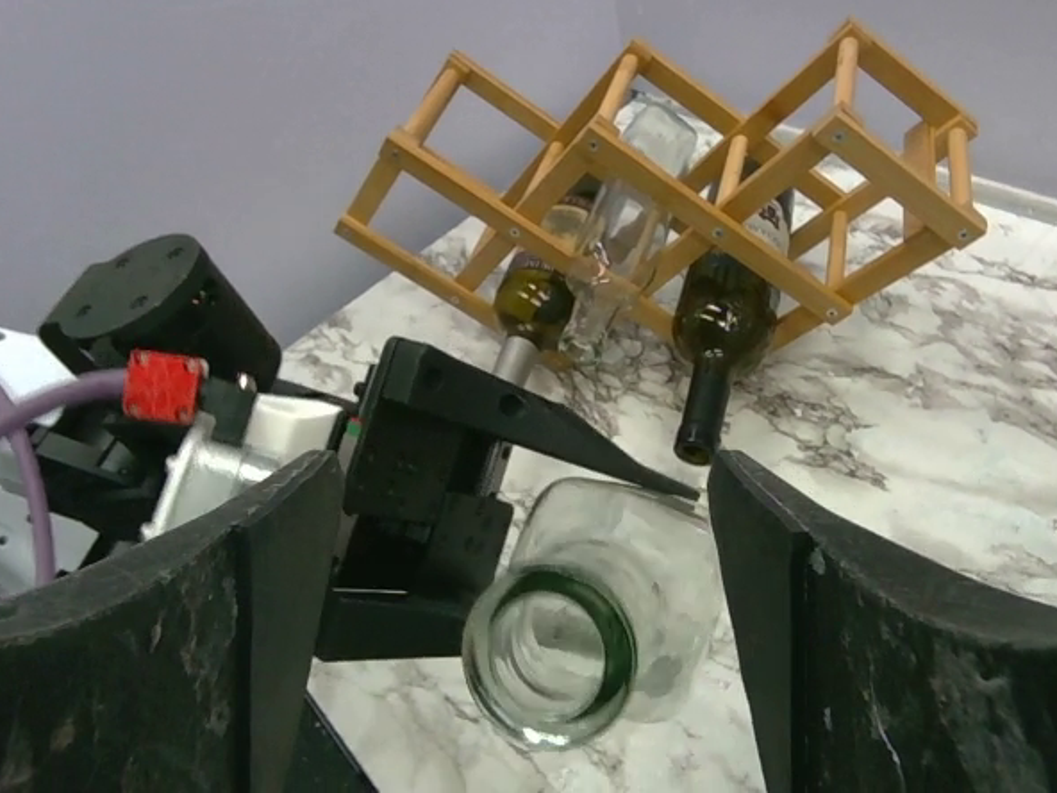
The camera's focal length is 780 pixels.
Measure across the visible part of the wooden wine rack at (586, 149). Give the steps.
Actual size: about 46.5 cm
Opposite edges: (337, 223), (971, 171)
Size in pixels = sqrt((971 - 337)^2 + (223 - 171)^2) = 636 px
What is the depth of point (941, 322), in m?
0.636
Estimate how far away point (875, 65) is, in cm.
53.5
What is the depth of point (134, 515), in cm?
33.3
